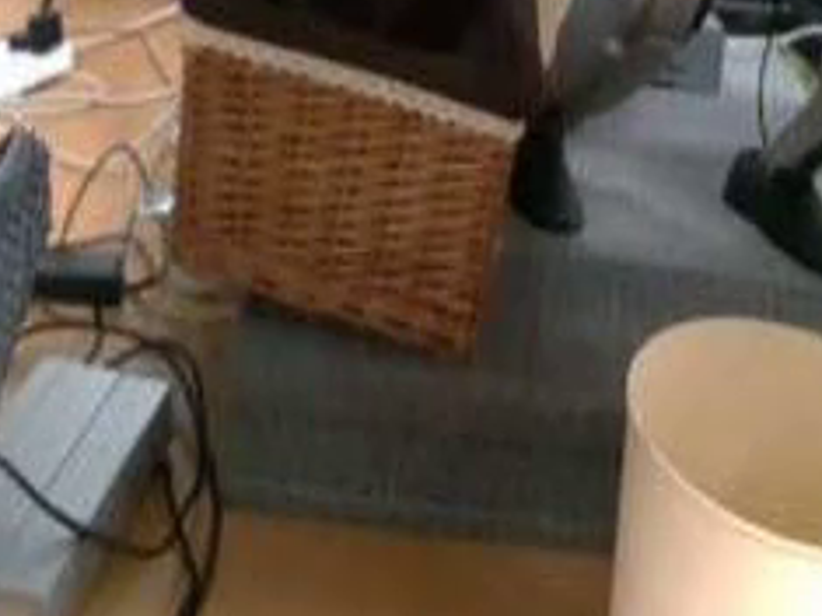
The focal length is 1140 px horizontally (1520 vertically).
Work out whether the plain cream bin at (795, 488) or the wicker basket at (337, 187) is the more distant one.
the wicker basket
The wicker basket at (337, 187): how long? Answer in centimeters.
28.8 cm
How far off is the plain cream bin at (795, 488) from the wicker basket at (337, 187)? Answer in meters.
0.430 m
